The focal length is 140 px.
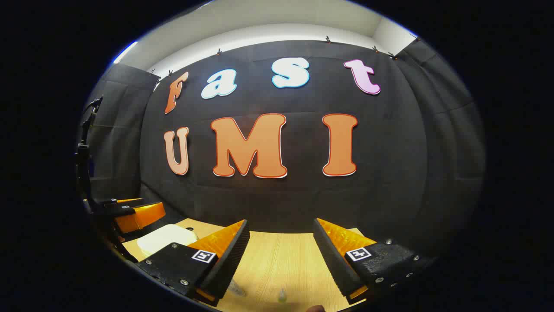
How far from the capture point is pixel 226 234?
109mm

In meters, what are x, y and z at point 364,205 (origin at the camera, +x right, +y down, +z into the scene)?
(0.443, 0.259, 0.572)

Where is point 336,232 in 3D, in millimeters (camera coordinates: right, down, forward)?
(57, 79, 109)

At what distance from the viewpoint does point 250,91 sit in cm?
55.6

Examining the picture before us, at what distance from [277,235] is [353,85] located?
93.7 centimetres

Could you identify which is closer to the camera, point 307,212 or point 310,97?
point 310,97

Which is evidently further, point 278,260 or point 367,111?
point 367,111

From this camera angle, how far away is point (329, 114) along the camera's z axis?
1.747 ft

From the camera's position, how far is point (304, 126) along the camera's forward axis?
550 mm

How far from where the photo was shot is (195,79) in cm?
58.7

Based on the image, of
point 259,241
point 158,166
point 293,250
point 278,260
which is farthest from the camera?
point 158,166

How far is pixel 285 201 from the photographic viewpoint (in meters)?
0.606

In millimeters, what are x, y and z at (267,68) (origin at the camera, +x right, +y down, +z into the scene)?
(-49, -512, 537)

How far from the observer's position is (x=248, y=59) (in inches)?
21.26

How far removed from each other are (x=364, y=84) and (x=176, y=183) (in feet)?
3.957

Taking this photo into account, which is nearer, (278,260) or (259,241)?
(278,260)

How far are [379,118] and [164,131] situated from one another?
120.5 centimetres

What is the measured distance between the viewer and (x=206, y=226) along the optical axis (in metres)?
0.663

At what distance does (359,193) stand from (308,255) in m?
0.397

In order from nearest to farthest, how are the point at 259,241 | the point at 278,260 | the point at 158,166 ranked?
the point at 278,260
the point at 259,241
the point at 158,166

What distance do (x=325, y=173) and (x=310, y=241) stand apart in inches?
15.13

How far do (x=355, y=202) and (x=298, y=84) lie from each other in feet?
2.251

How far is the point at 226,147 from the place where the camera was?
588 millimetres
